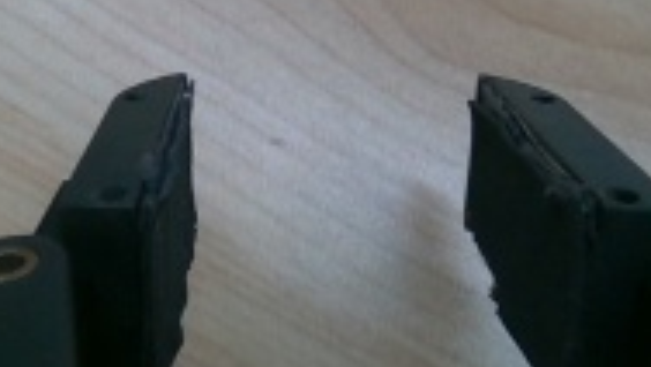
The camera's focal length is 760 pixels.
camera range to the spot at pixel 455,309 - 13 cm
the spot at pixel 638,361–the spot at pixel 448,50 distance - 7 cm
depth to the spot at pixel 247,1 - 14 cm
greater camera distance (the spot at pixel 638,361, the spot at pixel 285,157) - the spot at pixel 285,157
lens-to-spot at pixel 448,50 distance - 14 cm
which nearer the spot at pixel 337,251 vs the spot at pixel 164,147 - the spot at pixel 164,147
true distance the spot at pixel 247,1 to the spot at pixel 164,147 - 7 cm
